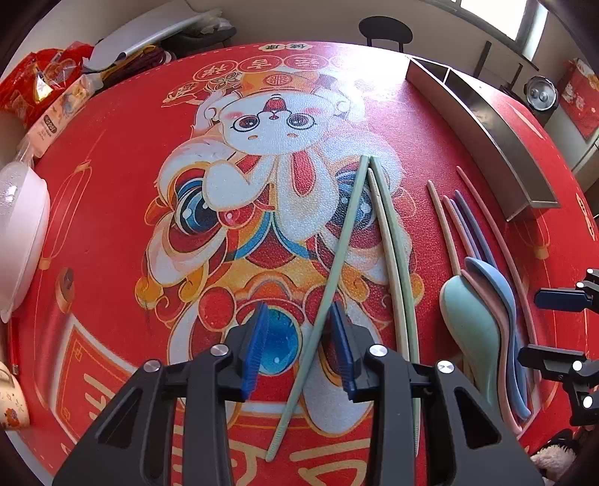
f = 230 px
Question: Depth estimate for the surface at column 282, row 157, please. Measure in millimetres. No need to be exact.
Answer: 178

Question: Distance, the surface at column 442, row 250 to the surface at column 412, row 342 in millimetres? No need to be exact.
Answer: 71

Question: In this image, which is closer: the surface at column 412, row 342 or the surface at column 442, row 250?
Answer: surface at column 412, row 342

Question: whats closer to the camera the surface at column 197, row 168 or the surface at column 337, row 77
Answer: surface at column 197, row 168

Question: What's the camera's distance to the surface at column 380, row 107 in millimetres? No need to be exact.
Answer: 214

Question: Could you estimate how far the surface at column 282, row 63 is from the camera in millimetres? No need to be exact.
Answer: 266

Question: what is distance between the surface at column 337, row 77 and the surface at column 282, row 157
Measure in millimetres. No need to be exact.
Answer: 180

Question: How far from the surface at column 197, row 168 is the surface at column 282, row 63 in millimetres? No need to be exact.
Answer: 240

